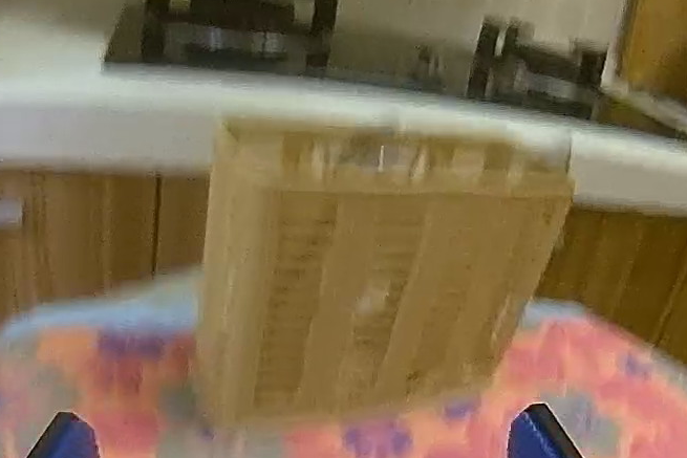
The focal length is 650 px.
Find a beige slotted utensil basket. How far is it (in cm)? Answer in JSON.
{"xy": [371, 265], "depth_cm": 29.3}
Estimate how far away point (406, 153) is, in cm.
34.9
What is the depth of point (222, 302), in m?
0.297
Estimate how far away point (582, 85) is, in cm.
78.3
